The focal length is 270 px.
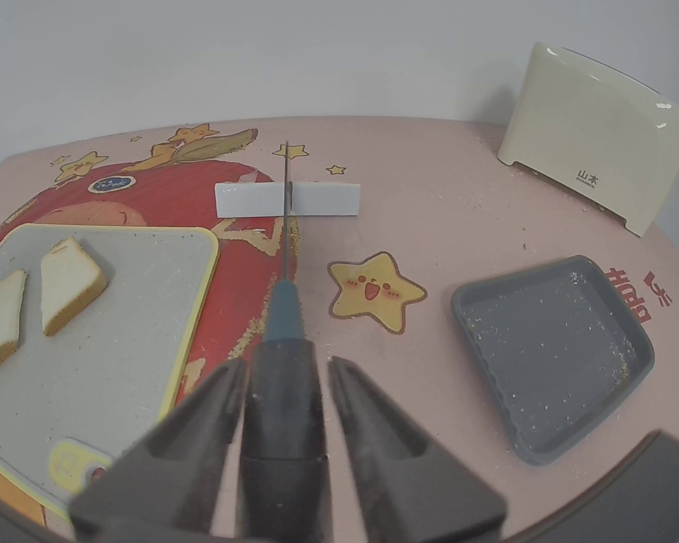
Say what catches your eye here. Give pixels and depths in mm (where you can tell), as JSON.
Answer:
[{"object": "toaster", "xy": [595, 134]}, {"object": "dark grey square plate", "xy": [555, 351]}, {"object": "handle", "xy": [283, 314], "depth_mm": 85}]

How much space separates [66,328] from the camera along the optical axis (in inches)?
4.59

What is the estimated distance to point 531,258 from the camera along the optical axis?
0.668 ft

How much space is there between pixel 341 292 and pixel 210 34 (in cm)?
38.4

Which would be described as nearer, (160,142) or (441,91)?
(160,142)

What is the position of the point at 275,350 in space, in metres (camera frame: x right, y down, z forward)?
(-0.017, 0.022, 0.073)

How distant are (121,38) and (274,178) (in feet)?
1.126

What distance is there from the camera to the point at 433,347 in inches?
5.91

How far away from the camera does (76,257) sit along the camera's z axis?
138 mm

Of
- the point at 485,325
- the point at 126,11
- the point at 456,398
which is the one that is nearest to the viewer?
the point at 456,398

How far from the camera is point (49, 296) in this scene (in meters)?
0.117

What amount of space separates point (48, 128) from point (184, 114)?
0.974 ft

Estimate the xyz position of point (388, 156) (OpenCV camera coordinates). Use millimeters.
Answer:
(61, -131, 296)

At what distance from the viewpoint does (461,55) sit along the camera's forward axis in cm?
32.9

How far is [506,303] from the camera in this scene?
0.557 ft

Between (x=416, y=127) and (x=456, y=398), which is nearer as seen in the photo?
(x=456, y=398)

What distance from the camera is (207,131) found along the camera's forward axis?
1.051ft

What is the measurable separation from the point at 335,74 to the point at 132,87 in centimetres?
32.2
